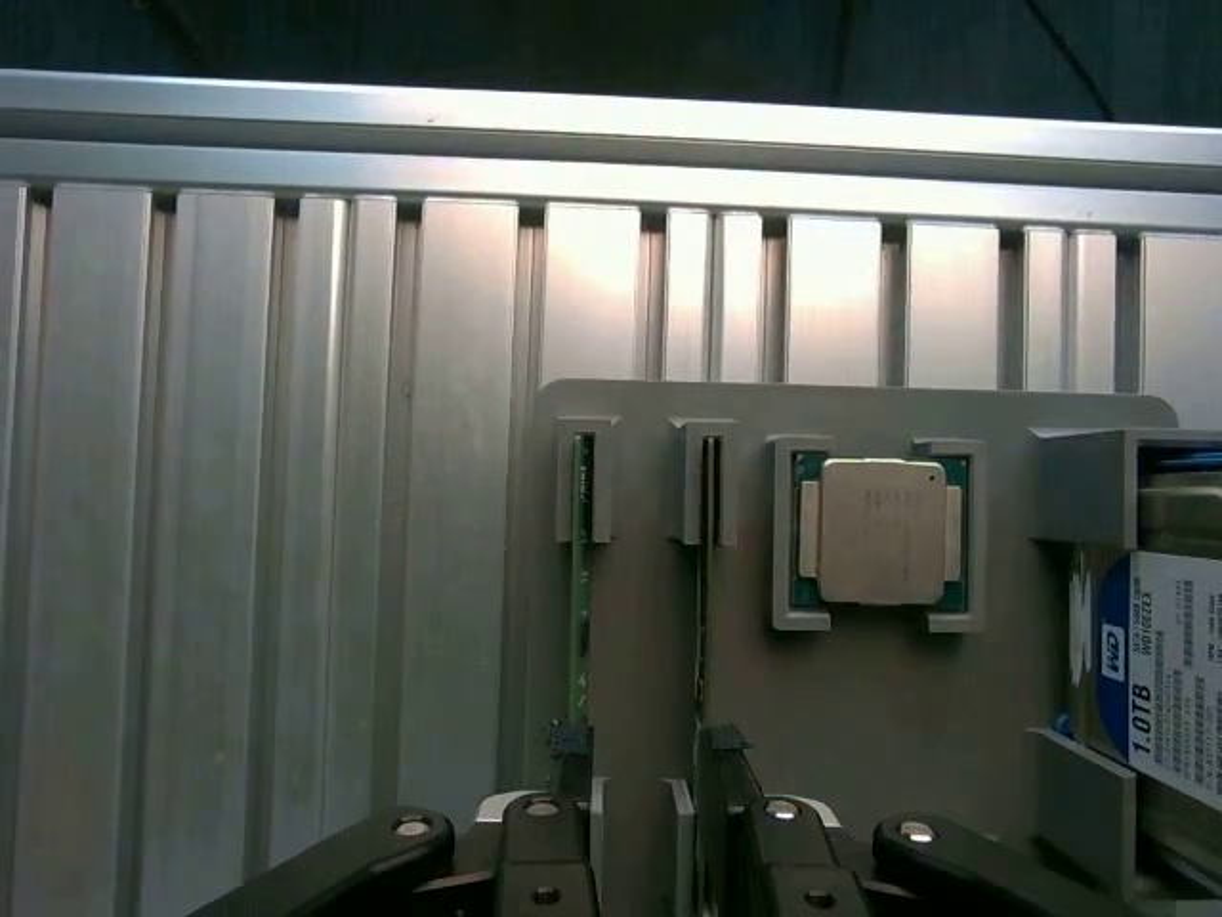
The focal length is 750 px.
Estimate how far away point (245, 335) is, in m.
0.241
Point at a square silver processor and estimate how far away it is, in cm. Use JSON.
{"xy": [881, 539], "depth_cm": 22.2}
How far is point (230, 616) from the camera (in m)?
0.237
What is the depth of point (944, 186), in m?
0.249
